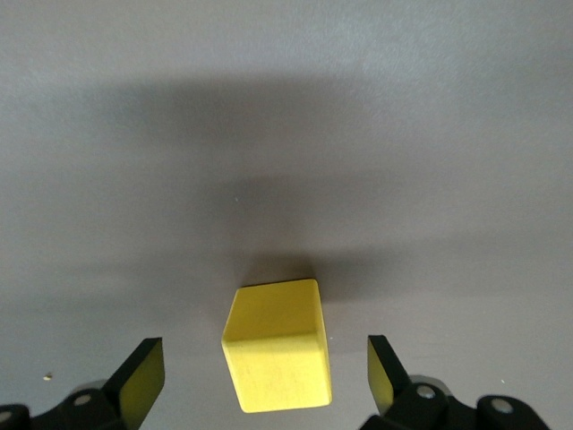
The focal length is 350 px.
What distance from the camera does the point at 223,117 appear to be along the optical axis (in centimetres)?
17.7

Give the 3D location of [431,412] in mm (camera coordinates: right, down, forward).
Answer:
(39, 54, 95)

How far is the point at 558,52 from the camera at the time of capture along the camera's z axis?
0.520 feet

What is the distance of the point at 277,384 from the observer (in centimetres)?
17.4

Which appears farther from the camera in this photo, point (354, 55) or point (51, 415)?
point (354, 55)

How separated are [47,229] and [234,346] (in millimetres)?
134

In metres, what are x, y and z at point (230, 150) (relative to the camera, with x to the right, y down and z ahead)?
(-0.031, -0.035, 0.182)

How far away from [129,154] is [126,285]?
3.27 inches

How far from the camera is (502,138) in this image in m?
0.173

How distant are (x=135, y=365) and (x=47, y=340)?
15.7 cm

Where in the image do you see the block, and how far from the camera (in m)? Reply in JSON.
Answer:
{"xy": [277, 345], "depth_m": 0.166}

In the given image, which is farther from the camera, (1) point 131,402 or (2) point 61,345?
(2) point 61,345

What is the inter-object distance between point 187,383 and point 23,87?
0.205 meters

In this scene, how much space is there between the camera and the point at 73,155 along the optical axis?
0.187 metres

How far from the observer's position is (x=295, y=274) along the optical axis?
206 millimetres

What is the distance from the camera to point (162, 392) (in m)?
0.245

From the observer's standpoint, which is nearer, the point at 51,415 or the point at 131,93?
the point at 51,415

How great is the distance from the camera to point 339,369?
229mm
